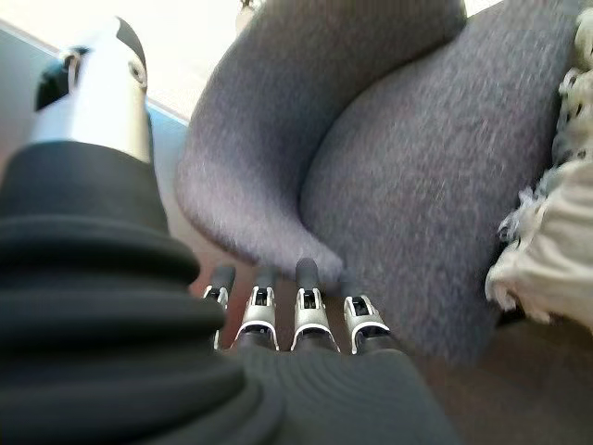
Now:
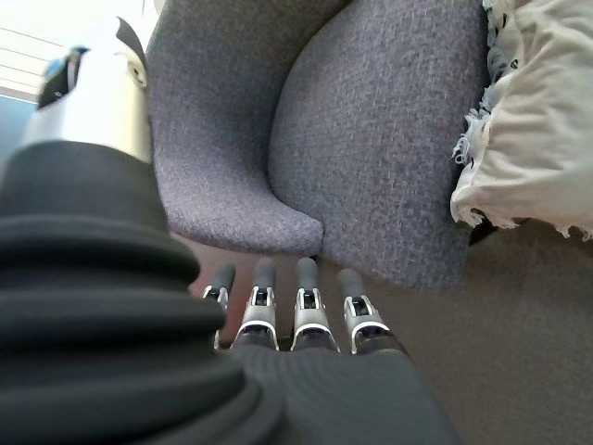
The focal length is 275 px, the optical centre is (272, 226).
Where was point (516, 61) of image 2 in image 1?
[584, 152]
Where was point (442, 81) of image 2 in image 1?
[502, 152]
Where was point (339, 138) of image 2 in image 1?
[381, 183]
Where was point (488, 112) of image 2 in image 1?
[545, 195]
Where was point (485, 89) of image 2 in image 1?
[544, 170]
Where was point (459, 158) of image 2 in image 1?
[504, 234]
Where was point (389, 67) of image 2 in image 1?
[449, 127]
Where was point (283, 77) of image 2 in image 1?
[339, 112]
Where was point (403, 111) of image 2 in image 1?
[455, 173]
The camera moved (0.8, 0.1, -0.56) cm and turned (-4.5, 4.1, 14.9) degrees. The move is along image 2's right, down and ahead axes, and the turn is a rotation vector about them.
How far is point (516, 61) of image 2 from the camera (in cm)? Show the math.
In image 1: (584, 152)
Lens distortion: too large to triangulate
Estimated depth ≈ 34.3 cm
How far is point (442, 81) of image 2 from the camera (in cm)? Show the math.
In image 1: (502, 152)
Lens distortion: small
With the camera's turn undone = (502, 152) rotated by (4.5, -4.1, -14.9) degrees = (449, 79)
Shift in x = 449 - 442 = 7 px, too small to triangulate
Estimated depth ≈ 38.1 cm
